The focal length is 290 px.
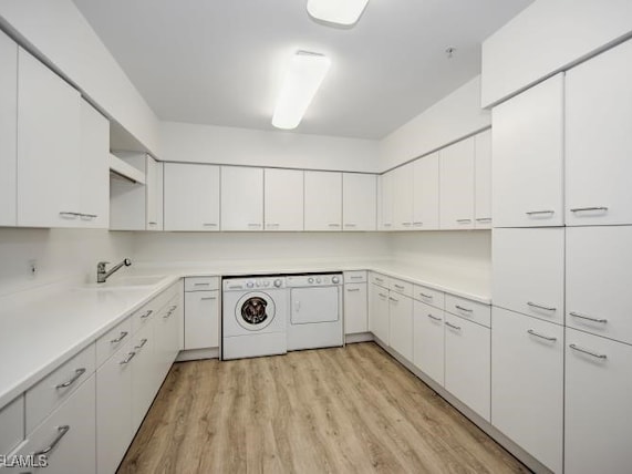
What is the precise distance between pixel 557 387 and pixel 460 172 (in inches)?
64.3

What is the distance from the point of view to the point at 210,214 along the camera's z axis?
11.0 feet

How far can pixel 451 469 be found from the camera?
1.60 meters

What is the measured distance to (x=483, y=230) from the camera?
253 cm

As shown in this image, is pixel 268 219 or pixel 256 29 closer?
pixel 256 29

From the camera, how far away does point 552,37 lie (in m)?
1.40

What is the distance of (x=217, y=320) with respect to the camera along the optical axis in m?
3.08

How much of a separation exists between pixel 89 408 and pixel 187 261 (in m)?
2.39

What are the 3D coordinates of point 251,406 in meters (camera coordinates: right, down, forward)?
(-0.49, 1.31, 2.24)

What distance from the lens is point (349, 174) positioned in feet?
12.4

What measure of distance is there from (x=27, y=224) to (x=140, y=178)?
162cm

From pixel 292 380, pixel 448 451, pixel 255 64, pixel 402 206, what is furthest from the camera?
pixel 402 206

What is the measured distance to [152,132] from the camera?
2.90 m

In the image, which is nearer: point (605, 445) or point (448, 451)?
point (605, 445)

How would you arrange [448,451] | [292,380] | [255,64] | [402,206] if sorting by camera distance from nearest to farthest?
[448,451]
[255,64]
[292,380]
[402,206]

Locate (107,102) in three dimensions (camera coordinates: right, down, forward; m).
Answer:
(-1.35, -0.88, 1.92)

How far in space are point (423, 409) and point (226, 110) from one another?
3205 millimetres

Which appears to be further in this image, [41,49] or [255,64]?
[255,64]

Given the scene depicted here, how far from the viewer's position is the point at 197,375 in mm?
2750

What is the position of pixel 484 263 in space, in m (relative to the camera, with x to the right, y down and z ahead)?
(1.51, 0.23, 2.51)

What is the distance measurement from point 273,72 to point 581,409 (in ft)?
9.08

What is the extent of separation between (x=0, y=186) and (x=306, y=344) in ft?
9.21

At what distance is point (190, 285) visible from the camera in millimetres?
3042
